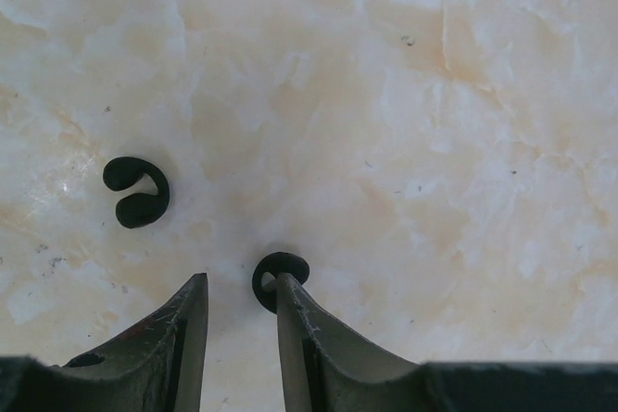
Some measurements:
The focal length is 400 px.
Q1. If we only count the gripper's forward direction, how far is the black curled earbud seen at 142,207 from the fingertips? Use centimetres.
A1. 2.1 centimetres

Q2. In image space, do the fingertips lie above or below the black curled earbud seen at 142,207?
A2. below

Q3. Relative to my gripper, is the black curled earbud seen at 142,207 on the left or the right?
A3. left

